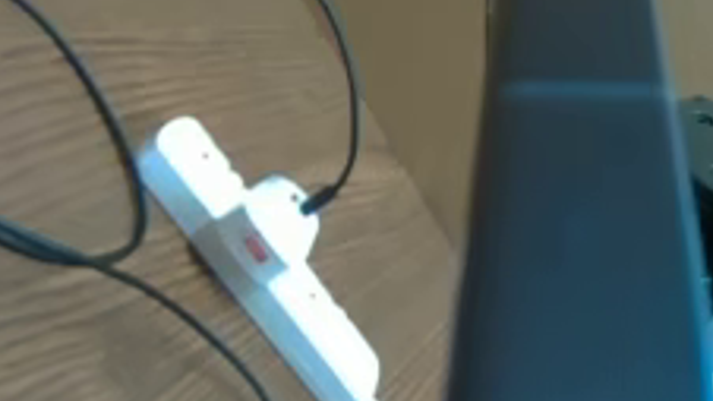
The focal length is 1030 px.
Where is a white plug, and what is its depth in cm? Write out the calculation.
Pixel: (250, 228)
Opposite edges: (170, 124), (378, 379)
Size in the image = √((378 − 170)² + (379 − 124)²) = 329 px
True size ≈ 20.3 cm
Distance = focal length × true size ÷ size in the image = 1030 × 20.3 ÷ 329 = 63.6 cm
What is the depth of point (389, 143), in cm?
99.0
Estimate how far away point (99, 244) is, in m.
0.530
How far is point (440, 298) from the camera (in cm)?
91.2
